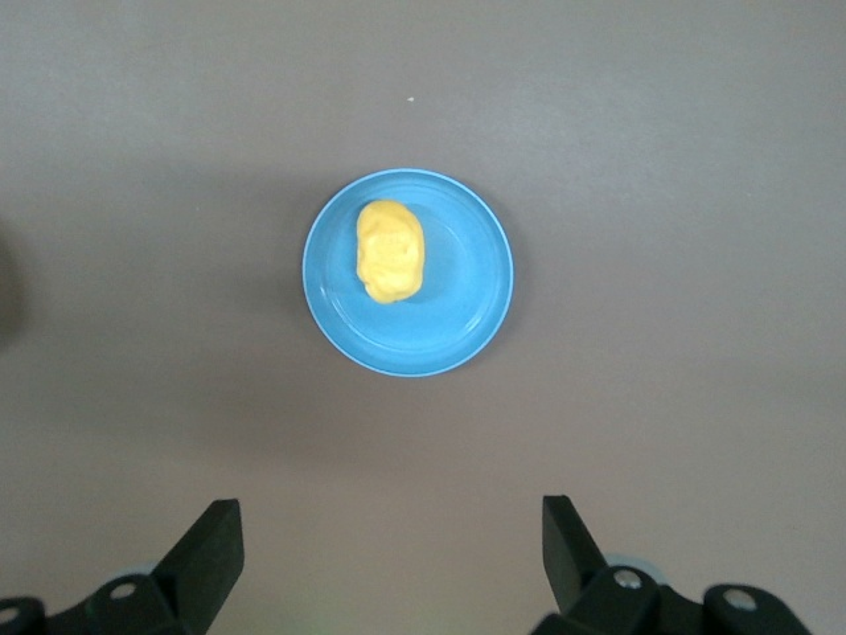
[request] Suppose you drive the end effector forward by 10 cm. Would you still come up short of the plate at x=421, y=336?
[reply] Yes
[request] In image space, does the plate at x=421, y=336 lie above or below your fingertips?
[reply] Above
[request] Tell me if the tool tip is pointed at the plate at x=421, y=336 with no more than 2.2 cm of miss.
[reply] Yes
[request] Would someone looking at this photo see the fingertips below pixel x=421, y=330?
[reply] Yes
